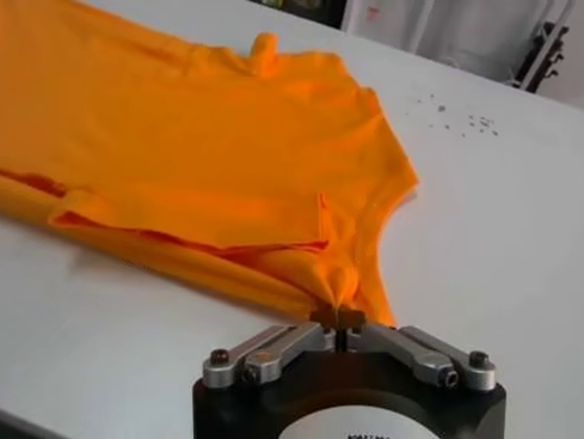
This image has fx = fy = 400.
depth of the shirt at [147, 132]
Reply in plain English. The distance from the camera to the shirt at [147, 132] is 352 mm.
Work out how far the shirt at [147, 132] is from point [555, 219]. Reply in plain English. Taking depth into account, the shirt at [147, 132] and point [555, 219] are 382 mm apart.
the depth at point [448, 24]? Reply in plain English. Point [448, 24] lies at roughly 1618 mm from the camera.
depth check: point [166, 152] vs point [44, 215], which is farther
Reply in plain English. Of point [166, 152] and point [44, 215], the one with the larger depth is point [166, 152].
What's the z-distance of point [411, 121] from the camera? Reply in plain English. Seen from the camera, point [411, 121] lies at a depth of 443 mm.
